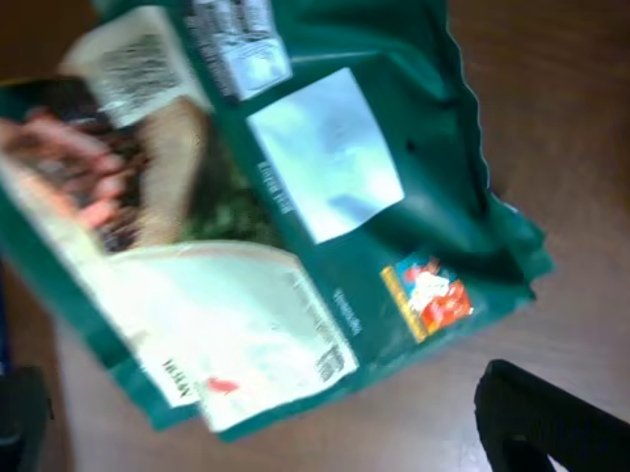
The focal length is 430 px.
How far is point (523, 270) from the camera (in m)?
0.201
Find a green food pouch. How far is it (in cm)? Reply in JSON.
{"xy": [223, 182], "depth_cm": 16.8}
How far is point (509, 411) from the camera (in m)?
0.084
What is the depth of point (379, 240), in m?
0.183
